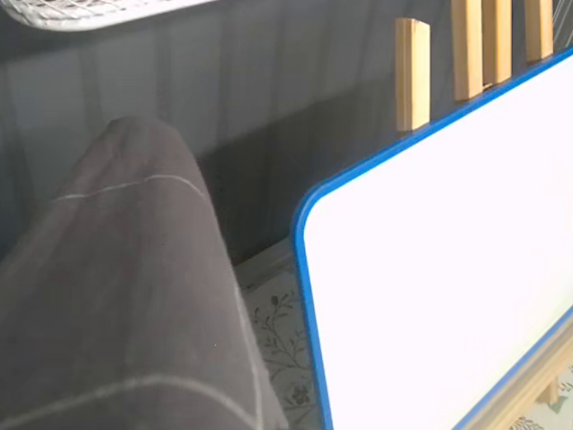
<question>How far is point (418,108) located from point (536,173)? (Unit: centimetres) Leave out the unit.</question>
<answer>13.4</answer>
<question>What's the as-the-crow-flies distance from point (477,3) to point (324,57)? (Unit: centimetres) Leave out the unit.</question>
<answer>20.9</answer>
<question>Between point (324,364) and point (324,57), which is further from where the shot was taken?</question>
<answer>point (324,57)</answer>
<question>In this photo, does point (77,139) lie less than 19 cm from the point the shot was taken from?</question>
<answer>no</answer>
<question>Estimate depth: point (420,311). (Unit: centimetres) Leave out the unit.</question>
<answer>33.9</answer>
<question>depth from camera for point (418,108)
(Unit: centimetres) Leave out the unit.</question>
<answer>29.8</answer>
<question>Could you tell me how far apart point (77,139) and point (420,311) really are? (Unit: centimetres) Leave out the unit.</question>
<answer>25.0</answer>
<question>Say the depth of point (477,3). (Unit: centimetres) Leave out the unit.</question>
<answer>30.8</answer>
